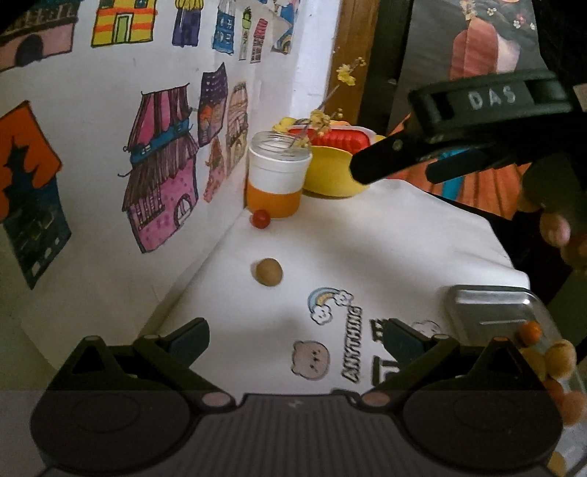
Measured from the camera, the closer of the spot at (465, 237) and the spot at (75, 258) is the spot at (75, 258).
Comparing the spot at (100, 317) and the spot at (328, 170), the more distant object is the spot at (328, 170).
The camera is separated from the spot at (482, 63) by 51.5 cm.
